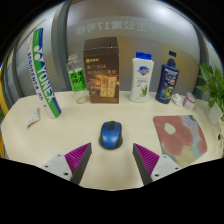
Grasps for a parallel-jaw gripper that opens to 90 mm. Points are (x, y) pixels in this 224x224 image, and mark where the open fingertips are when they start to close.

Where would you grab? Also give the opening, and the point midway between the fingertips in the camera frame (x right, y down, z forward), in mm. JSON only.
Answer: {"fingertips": [[98, 132], [127, 139]], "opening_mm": 84, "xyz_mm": [0, 67, 236]}

